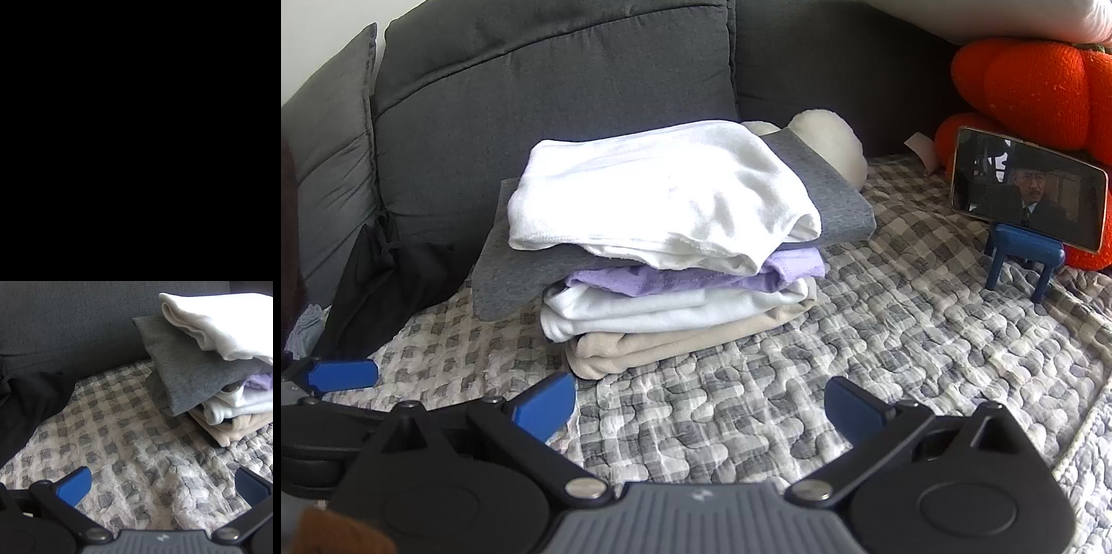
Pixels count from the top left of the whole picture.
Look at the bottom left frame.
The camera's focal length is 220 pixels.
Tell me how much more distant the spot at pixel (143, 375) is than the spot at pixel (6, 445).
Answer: ~3.0 in
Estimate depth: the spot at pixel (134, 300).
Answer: ~14.9 in
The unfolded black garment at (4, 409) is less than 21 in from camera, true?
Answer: yep
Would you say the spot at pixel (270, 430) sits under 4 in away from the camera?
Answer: nope
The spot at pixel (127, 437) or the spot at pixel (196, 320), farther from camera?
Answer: the spot at pixel (127, 437)
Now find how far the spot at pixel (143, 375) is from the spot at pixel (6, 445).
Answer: ~10.3 in
